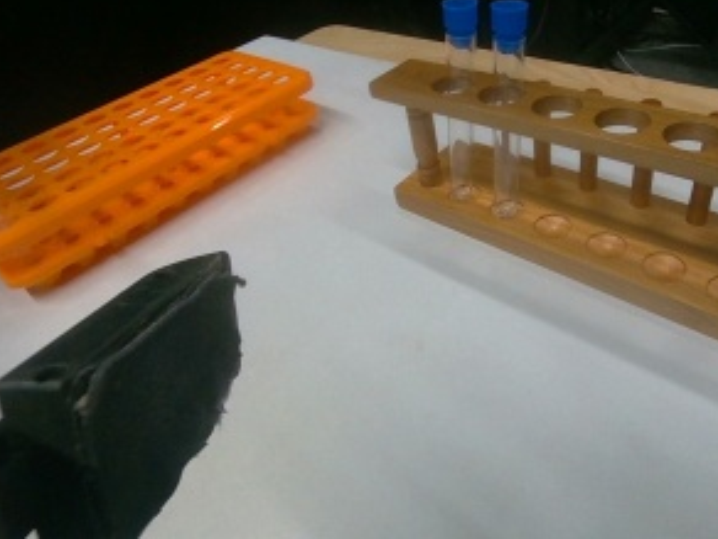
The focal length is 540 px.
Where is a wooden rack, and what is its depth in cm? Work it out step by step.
Pixel: (682, 259)
Edges: (619, 296), (662, 106)
Size in the image = √((662 − 619)² + (296 − 106)²) = 195 px
Actual size ≈ 8.9 cm
Depth = focal length × actual size ÷ size in the image = 540 × 8.9 ÷ 195 = 24.6 cm
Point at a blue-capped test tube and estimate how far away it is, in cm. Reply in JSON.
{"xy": [458, 3], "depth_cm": 25.0}
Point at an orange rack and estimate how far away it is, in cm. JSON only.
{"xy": [92, 180], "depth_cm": 33.4}
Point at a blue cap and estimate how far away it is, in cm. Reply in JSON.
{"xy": [510, 11], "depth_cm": 22.8}
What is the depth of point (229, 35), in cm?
126.9
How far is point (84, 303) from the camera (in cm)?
31.8
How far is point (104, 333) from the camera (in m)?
0.063
